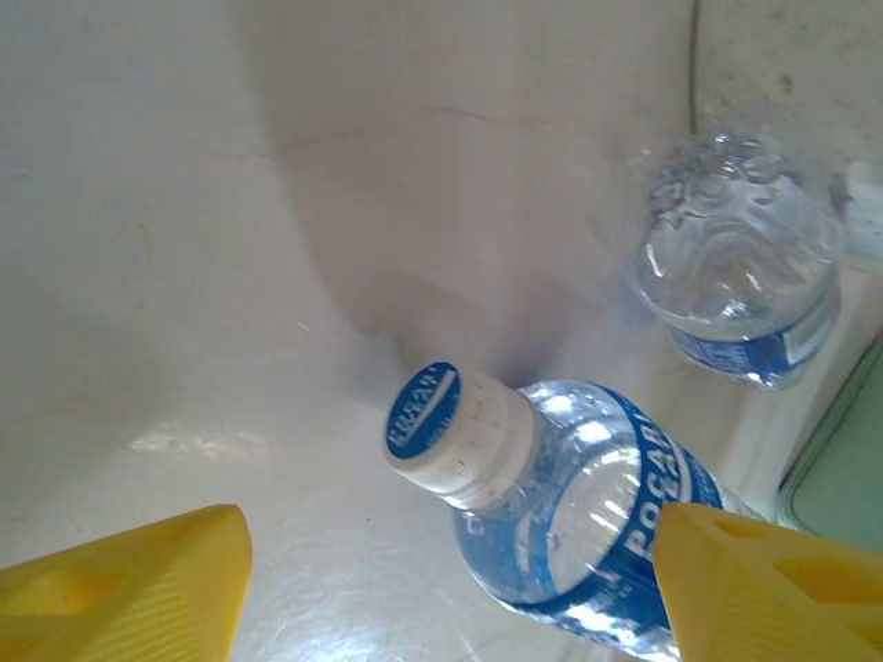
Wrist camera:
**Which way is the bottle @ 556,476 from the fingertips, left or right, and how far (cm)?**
right 2.6

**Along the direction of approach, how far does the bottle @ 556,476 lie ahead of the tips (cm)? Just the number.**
3.4

